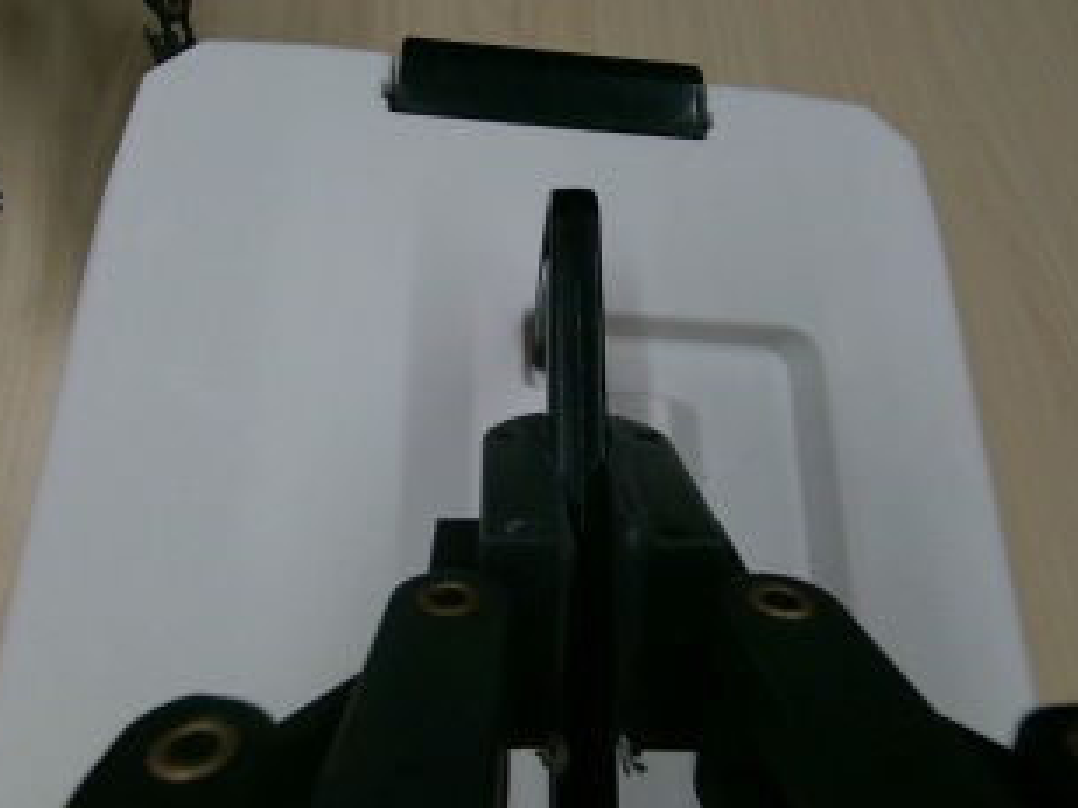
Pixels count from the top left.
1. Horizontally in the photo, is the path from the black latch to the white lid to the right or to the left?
Left.
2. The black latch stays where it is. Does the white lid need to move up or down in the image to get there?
Up.
